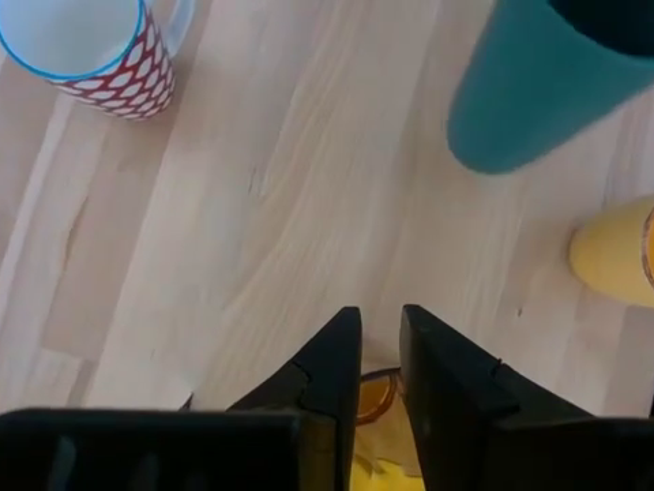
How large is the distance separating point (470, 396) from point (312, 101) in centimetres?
34.0

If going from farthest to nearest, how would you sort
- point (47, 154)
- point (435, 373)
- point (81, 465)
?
point (47, 154)
point (435, 373)
point (81, 465)

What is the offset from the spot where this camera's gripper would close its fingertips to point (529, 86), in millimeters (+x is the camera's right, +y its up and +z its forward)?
(78, 92, 87)

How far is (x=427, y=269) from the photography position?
37.5cm

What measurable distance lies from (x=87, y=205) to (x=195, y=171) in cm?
8.9

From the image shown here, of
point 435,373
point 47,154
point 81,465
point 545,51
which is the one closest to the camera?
point 81,465

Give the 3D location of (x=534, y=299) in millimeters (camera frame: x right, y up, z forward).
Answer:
(183, -47, 382)

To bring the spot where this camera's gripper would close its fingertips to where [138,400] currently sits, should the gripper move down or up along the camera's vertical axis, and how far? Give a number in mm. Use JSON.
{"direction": "down", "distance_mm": 104}

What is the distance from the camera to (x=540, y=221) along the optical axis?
0.384 metres

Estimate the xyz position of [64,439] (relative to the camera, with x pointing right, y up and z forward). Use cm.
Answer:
(-2.1, -1.5, 3.5)

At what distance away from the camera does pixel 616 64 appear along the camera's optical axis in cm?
16.0

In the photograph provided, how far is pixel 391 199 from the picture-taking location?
14.70 inches

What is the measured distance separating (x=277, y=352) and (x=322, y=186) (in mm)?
142

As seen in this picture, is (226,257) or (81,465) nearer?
(81,465)

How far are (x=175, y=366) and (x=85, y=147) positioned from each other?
0.623ft

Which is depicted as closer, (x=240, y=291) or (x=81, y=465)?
(x=81, y=465)

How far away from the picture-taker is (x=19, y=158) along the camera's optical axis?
0.354m

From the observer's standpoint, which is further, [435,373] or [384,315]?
[384,315]

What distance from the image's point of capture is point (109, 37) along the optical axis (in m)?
0.271

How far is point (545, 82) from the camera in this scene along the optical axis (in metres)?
0.187

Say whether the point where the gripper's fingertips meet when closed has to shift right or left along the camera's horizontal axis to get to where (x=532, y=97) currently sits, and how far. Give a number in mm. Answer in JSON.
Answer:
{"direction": "right", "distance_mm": 82}

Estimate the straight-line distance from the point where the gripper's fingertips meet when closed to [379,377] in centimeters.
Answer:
27.5

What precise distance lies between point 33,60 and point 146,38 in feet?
0.214

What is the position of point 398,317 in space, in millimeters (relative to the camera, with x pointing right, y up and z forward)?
(61, -61, 372)

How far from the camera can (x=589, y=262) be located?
352 mm

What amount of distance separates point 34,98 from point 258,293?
0.237 metres

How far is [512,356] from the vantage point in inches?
14.92
